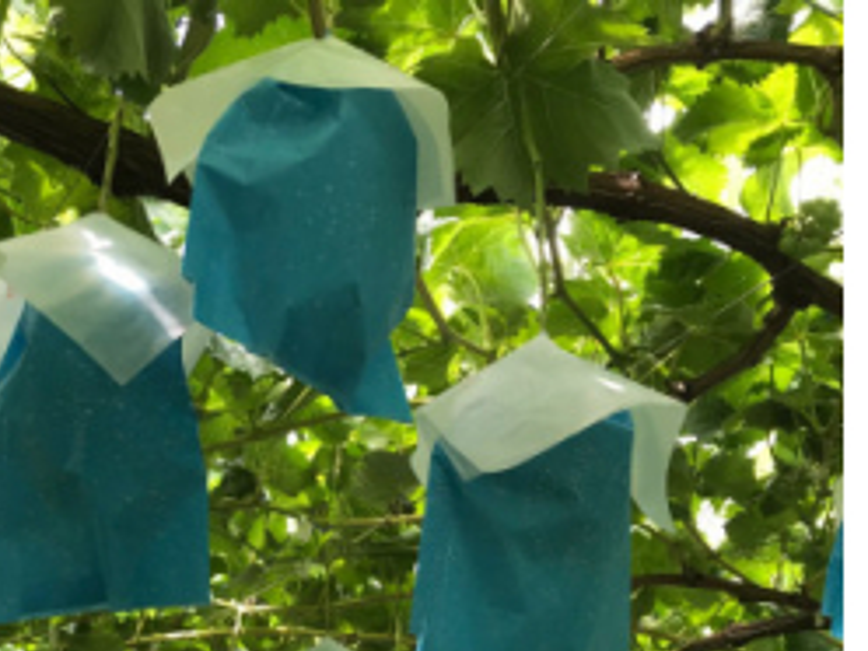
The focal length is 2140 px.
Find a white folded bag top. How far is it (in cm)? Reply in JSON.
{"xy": [309, 71], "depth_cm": 140.3}
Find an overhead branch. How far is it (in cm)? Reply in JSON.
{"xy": [145, 166], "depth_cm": 190.3}
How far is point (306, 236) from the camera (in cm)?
137.9
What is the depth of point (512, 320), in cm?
283.7
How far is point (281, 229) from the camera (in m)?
1.37
